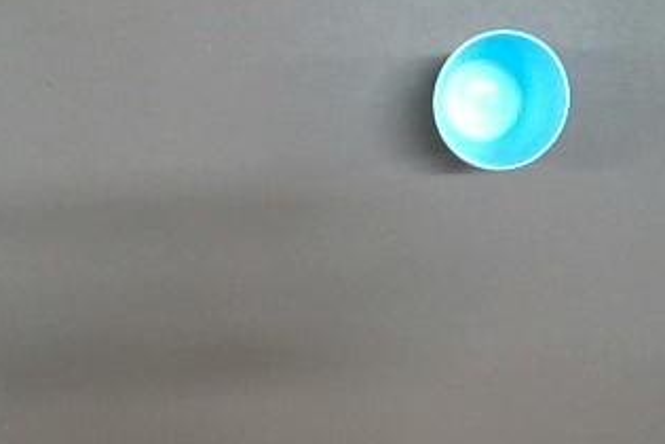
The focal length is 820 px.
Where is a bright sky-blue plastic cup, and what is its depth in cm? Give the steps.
Location: (501, 94)
Edge pixels: (501, 30), (501, 170)
Apparent size = 170 - 30 = 140 px
Real size: about 8.2 cm
Distance from the camera = focal length * real size / apparent size = 820 * 8.2 / 140 = 48.0 cm
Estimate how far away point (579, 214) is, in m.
0.555
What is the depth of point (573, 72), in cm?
53.3
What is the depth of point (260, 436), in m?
0.606
